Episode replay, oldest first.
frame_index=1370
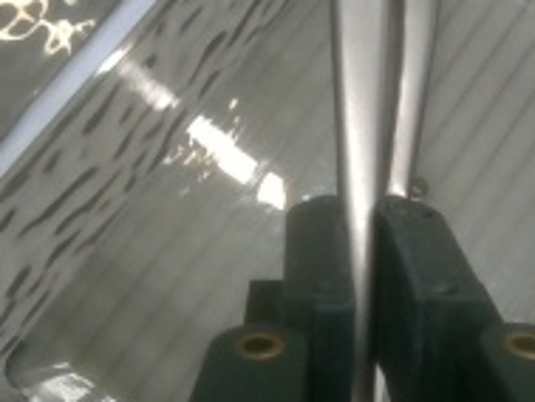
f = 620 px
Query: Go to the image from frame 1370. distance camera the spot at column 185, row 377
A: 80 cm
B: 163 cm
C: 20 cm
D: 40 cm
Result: C
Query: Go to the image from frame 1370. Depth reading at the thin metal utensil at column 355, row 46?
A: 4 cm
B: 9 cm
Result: B
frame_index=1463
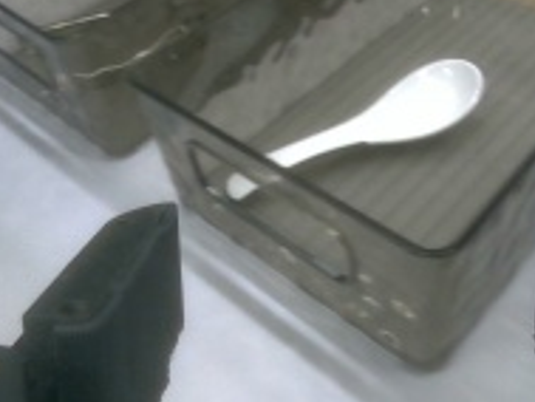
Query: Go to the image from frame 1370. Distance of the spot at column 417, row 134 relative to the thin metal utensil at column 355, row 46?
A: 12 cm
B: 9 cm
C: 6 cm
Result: A
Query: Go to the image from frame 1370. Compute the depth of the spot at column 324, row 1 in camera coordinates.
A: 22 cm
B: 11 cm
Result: A
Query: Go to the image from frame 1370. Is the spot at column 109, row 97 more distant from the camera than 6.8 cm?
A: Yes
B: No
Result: A
